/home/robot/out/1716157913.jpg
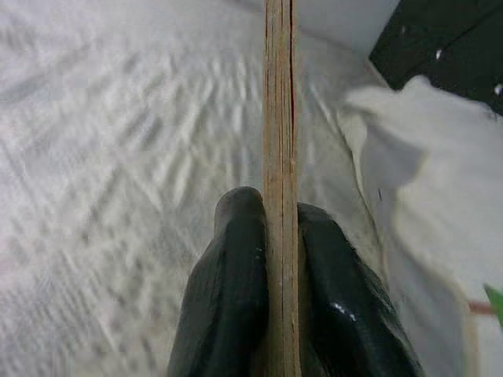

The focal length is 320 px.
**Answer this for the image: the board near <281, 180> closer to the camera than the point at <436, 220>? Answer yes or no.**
Yes

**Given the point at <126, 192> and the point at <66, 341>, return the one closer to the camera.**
The point at <66, 341>

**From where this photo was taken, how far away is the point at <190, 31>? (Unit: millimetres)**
Approximately 799 millimetres

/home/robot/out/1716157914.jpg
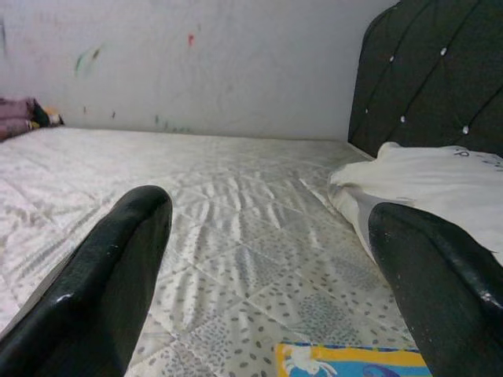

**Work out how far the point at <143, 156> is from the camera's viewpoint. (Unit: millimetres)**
Approximately 1032 millimetres

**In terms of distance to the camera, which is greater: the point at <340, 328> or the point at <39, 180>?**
The point at <39, 180>

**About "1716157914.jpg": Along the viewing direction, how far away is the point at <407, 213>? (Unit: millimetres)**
Approximately 87 millimetres

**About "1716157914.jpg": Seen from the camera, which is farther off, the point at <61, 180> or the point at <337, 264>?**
The point at <61, 180>

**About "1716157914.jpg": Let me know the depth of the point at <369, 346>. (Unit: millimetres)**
Approximately 351 millimetres

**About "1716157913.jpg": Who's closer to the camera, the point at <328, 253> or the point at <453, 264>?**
The point at <328, 253>

